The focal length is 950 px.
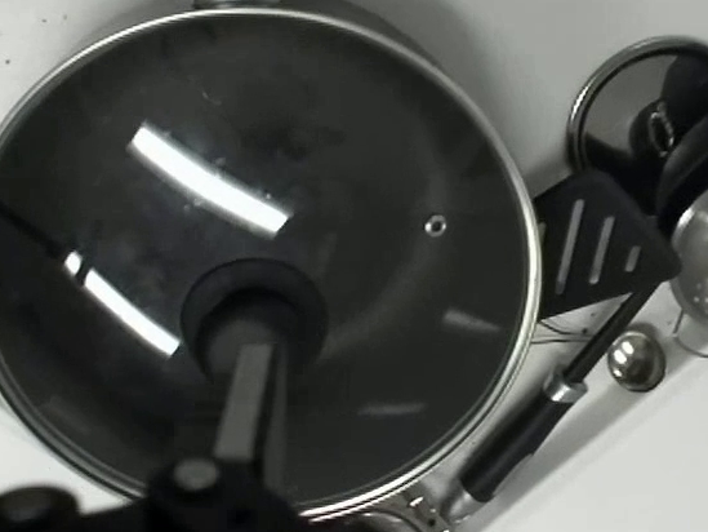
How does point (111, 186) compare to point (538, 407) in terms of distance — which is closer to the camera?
point (111, 186)

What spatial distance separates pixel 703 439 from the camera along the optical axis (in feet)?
1.824

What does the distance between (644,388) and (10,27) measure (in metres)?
0.382

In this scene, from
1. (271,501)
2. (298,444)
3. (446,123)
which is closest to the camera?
(271,501)

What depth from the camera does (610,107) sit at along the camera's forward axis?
485 mm

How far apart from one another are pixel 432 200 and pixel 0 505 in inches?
13.50

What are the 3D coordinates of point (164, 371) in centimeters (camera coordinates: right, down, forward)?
(-9.6, 5.4, 48.2)

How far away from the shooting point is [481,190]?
1.373 feet

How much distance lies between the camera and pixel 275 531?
0.347 feet

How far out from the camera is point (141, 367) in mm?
479

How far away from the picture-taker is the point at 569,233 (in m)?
0.470

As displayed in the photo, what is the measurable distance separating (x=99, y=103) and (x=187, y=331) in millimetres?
115

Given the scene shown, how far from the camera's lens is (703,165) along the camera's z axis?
0.457 metres

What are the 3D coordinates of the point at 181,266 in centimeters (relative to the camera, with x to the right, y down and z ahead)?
(-8.3, 0.0, 45.4)

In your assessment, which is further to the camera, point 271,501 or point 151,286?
point 151,286

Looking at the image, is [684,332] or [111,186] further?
[684,332]

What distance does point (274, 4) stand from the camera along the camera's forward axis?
1.237 ft

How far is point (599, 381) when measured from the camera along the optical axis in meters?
0.532

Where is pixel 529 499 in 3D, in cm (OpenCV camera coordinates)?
(10.6, 14.1, 56.9)

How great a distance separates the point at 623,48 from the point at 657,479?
25.9 cm

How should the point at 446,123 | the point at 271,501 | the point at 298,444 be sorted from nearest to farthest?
the point at 271,501 → the point at 446,123 → the point at 298,444

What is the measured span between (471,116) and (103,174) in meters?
0.166

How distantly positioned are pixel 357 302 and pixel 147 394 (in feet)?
0.393
